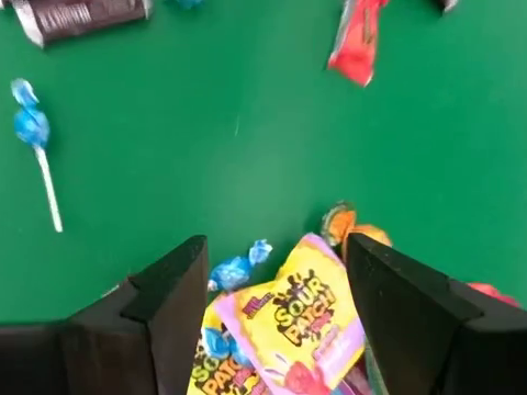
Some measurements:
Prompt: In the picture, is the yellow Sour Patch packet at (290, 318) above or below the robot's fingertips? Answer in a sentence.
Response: The yellow Sour Patch packet at (290, 318) appears below the robot's fingertips in the picture.

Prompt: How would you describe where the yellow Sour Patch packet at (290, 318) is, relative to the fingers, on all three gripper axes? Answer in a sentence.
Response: I'd say 0.017 m right, 0.079 m down and 0.069 m forward.

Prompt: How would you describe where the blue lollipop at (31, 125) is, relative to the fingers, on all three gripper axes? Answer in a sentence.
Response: I'd say 0.136 m left, 0.021 m up and 0.118 m forward.

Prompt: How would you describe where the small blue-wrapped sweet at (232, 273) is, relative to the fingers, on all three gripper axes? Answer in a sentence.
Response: I'd say 0.016 m left, 0.063 m down and 0.090 m forward.

